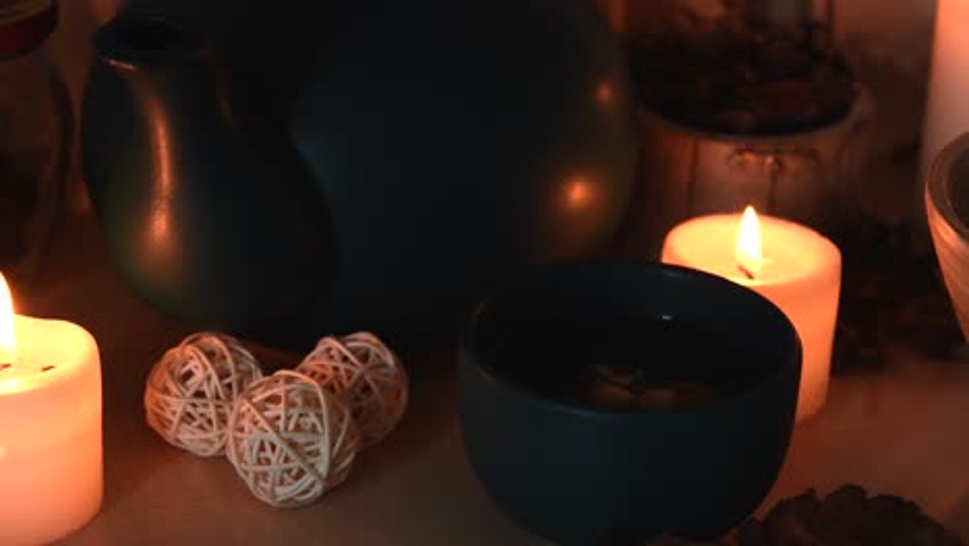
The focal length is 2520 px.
What's the actual width across the teapot spout in m? about 0.05 meters
Could you tell me how long the teapot spout is in the real world in m? about 0.09 meters
Determine whether the woven wicker ball at (290, 439) is narrower than 0.014 meters. no
